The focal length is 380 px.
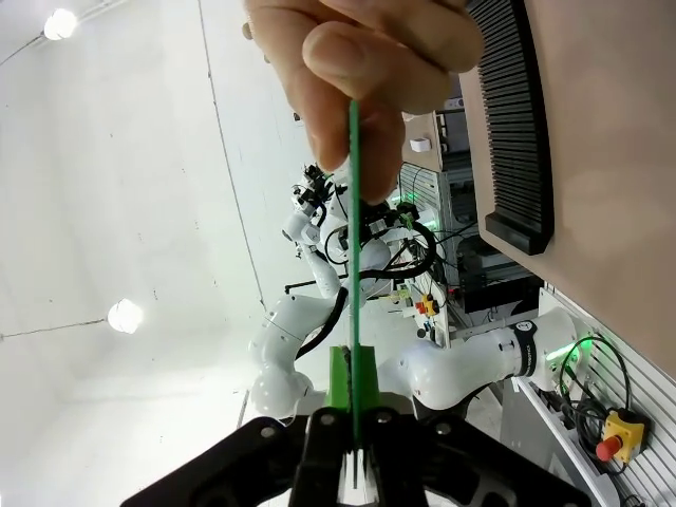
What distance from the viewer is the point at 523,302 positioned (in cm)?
229.5

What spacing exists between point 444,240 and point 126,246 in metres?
4.689

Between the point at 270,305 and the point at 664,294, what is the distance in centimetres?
524.3

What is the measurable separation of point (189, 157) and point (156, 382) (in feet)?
9.578

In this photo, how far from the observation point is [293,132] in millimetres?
4663

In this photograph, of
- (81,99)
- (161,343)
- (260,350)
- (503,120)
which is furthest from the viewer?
(161,343)

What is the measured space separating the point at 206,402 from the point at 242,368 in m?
0.666

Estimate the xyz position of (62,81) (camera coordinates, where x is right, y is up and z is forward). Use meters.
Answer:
(-3.966, 2.591, 3.976)

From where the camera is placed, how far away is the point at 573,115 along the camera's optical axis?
0.418 m

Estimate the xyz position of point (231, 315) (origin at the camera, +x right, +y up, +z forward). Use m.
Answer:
(-1.568, -0.764, 5.353)

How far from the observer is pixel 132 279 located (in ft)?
16.374

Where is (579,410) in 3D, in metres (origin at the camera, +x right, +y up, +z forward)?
(0.524, -0.323, 0.674)

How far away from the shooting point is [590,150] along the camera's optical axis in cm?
40.1

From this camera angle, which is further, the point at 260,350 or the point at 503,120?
the point at 260,350

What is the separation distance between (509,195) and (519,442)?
2.629ft

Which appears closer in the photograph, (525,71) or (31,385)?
(525,71)

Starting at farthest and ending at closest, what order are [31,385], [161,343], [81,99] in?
[161,343], [81,99], [31,385]

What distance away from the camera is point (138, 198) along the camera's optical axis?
15.329 ft

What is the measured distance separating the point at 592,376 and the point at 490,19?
2.430 feet

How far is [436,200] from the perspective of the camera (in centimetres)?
179.1

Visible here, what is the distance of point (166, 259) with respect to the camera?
196.29 inches

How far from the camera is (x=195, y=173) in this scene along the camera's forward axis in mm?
4695
